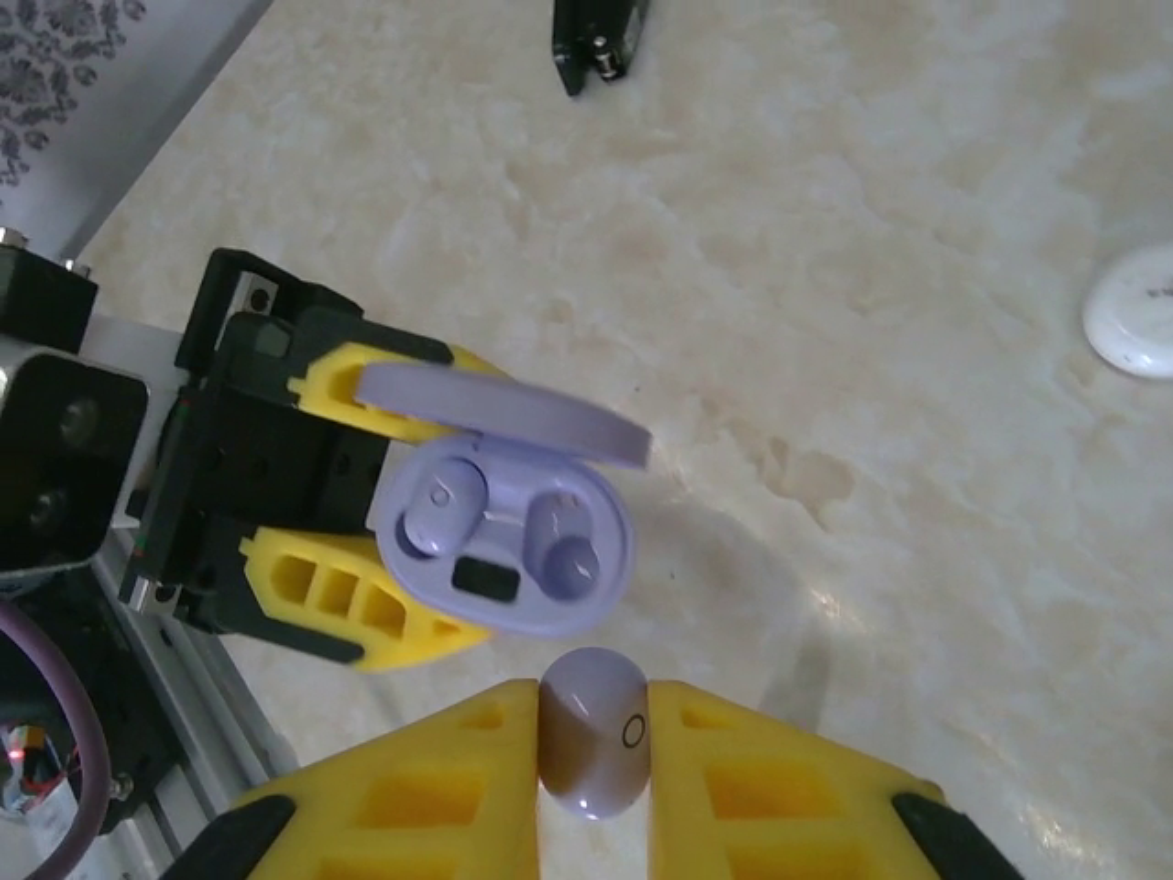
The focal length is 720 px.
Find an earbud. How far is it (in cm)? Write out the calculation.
Location: (449, 499)
Edges: (418, 551), (472, 464)
Size in pixels = sqrt((472 - 418)^2 + (551 - 464)^2) = 102 px
True size ≈ 2.2 cm
Depth = focal length * true size / size in pixels = 720 * 2.2 / 102 = 15.5 cm
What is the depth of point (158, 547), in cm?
16.5
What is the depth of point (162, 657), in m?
0.42
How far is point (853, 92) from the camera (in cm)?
33.3
